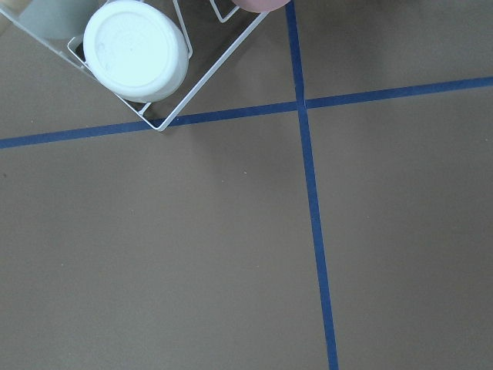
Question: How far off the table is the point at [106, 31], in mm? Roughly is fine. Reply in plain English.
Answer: Measured up from the table, the point at [106, 31] is at 164 mm.

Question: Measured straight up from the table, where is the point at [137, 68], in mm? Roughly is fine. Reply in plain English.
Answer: Relative to the table, the height of the point at [137, 68] is 155 mm.

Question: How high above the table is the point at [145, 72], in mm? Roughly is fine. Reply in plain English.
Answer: The point at [145, 72] is 153 mm above the table.

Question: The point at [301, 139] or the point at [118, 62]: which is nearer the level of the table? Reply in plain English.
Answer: The one that's lower is the point at [301, 139].

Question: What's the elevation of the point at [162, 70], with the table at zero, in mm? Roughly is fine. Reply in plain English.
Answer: Relative to the table, the height of the point at [162, 70] is 151 mm.

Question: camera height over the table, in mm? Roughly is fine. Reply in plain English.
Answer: The camera is 376 mm above the table.

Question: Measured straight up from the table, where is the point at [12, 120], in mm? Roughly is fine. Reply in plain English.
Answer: Measured up from the table, the point at [12, 120] is at 0 mm.

